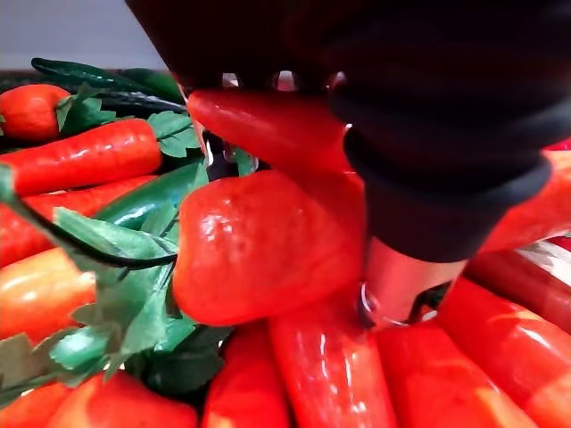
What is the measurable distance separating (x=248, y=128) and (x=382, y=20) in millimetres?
46

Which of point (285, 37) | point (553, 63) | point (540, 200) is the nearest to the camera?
point (553, 63)

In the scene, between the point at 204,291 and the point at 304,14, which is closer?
the point at 304,14

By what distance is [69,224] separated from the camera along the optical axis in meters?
0.104

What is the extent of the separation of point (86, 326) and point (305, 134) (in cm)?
9.2

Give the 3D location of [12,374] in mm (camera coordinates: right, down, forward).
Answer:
(-91, 50, 86)

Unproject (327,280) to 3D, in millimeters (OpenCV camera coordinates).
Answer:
(10, 17, 77)

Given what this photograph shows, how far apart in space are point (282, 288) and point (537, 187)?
0.198 ft

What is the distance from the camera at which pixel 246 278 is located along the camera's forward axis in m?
0.073

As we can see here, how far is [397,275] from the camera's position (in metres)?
0.073

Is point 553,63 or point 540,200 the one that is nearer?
point 553,63

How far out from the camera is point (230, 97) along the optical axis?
0.080 meters

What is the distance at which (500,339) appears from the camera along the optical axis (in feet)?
0.282

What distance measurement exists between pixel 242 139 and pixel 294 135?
0.017 metres

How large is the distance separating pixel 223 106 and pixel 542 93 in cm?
7.2

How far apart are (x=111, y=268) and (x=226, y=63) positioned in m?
0.077

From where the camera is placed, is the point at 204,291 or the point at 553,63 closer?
the point at 553,63

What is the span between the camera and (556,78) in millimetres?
38

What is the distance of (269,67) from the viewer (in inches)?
3.05

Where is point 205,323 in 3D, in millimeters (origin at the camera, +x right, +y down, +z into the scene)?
(-24, 28, 75)

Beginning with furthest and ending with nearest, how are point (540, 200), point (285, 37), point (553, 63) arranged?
point (540, 200) → point (285, 37) → point (553, 63)

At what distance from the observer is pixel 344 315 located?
0.272ft

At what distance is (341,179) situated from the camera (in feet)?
0.246
